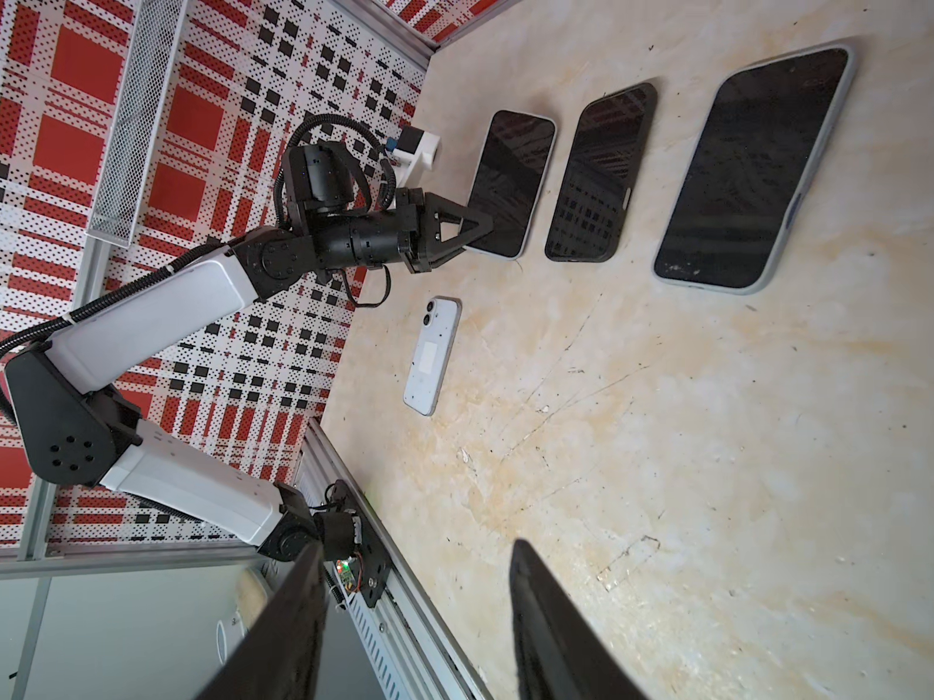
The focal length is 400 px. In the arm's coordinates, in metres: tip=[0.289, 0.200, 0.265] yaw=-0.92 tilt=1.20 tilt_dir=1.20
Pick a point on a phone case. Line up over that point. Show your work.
Phone case: at (847, 47)
Where the gripper would land: (754, 555)
Offset right in the image ~ 0.134 m
Offset up in the image ~ 0.257 m
Image right, in the arm's axes = (cos(yaw), sin(yaw)) = (cos(-0.92), sin(-0.92)) = (0.606, -0.796)
Image up, in the arm's axes = (-sin(yaw), cos(yaw)) = (0.796, 0.606)
Move = offset right * image right + offset up * image up = 0.134 * (0.606, -0.796) + 0.257 * (0.796, 0.606) = (0.286, 0.049) m
Target = tip + move = (0.289, 0.200) + (0.286, 0.049) = (0.575, 0.249) m
Distance to move = sqrt(0.286**2 + 0.049**2) = 0.290 m
Lined up already (within 0.02 m)? 0.290 >= 0.02, so no
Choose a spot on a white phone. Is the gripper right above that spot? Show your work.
White phone: at (444, 309)
Where the gripper would land: (754, 555)
Offset right in the image ~ -0.248 m
Offset up in the image ~ 0.275 m
Image right, in the arm's axes = (cos(yaw), sin(yaw)) = (cos(-0.92), sin(-0.92)) = (0.606, -0.796)
Image up, in the arm's axes = (-sin(yaw), cos(yaw)) = (0.796, 0.606)
Move = offset right * image right + offset up * image up = -0.248 * (0.606, -0.796) + 0.275 * (0.796, 0.606) = (0.069, 0.364) m
Target = tip + move = (0.289, 0.200) + (0.069, 0.364) = (0.358, 0.564) m
Distance to move = sqrt(0.069**2 + 0.364**2) = 0.370 m
Lined up (within 0.02 m)? 0.370 >= 0.02, so no
